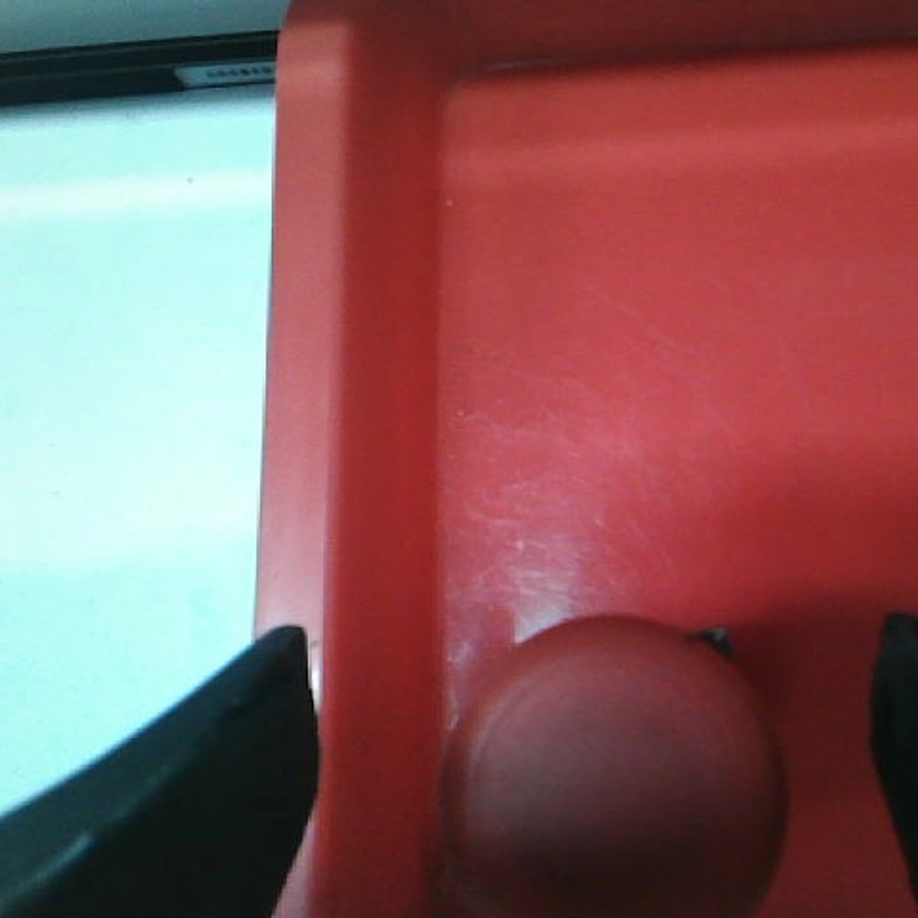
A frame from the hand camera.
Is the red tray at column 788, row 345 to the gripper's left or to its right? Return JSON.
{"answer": "right"}

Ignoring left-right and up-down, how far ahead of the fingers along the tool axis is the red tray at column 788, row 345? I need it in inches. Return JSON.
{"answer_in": 3.4}

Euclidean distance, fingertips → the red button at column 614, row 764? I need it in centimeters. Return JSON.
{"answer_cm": 1.5}

